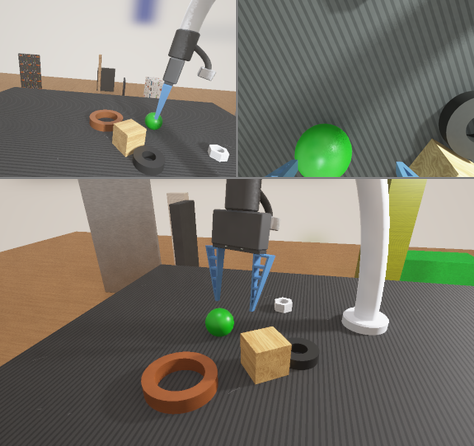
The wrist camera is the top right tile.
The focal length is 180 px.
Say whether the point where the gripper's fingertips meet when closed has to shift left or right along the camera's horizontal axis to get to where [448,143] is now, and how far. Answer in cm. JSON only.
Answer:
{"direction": "right", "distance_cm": 10.4}

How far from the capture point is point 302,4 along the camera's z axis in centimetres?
17.9

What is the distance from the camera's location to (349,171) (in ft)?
0.737

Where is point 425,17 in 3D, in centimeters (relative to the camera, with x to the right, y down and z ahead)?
(6.8, -6.9, 18.0)

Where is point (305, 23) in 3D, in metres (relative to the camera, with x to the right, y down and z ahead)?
(-0.051, -0.065, 0.183)

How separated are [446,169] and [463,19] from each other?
0.143m

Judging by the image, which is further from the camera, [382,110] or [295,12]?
[382,110]

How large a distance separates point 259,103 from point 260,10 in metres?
0.098

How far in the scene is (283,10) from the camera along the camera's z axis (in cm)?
18.1

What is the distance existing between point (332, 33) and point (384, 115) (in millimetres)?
104

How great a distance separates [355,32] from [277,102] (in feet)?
0.375

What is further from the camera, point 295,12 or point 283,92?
point 283,92

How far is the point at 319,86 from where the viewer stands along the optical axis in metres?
0.199

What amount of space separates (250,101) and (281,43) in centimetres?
7.5

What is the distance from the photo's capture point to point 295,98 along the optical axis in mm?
203

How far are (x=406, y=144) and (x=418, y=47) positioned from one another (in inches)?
4.33

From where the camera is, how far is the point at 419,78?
19.5cm

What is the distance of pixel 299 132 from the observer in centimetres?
21.3

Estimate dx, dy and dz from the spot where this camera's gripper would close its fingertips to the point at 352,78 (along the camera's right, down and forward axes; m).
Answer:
(0.004, -0.071, 0.052)

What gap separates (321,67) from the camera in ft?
0.636

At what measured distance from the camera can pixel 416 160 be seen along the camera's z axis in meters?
0.214

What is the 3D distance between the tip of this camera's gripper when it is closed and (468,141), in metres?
0.132

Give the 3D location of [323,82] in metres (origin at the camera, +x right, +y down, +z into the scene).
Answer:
(-0.036, -0.006, 0.198)
